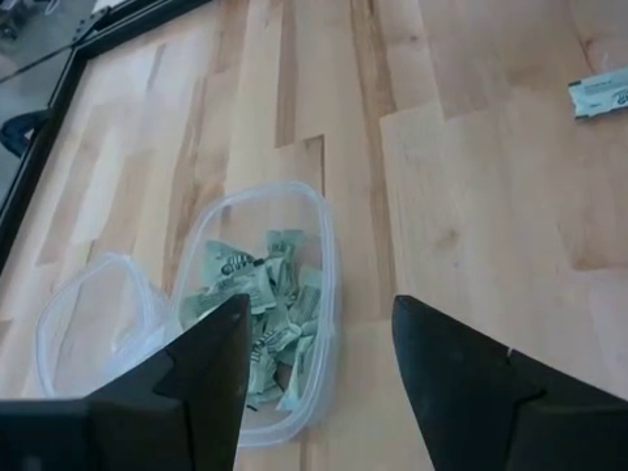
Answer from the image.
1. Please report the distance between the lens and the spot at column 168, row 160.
The spot at column 168, row 160 has a depth from the camera of 39.5cm.
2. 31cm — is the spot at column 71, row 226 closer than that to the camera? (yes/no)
no
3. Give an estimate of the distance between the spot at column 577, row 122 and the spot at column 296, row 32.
From the spot at column 577, row 122 to the spot at column 296, row 32 it is 26.7cm.
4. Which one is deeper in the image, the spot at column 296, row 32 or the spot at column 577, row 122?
Comparing the spot at column 577, row 122 with the spot at column 296, row 32, the object at greater depth is the spot at column 296, row 32.
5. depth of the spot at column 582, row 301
The camera is separated from the spot at column 582, row 301 by 21.1cm.
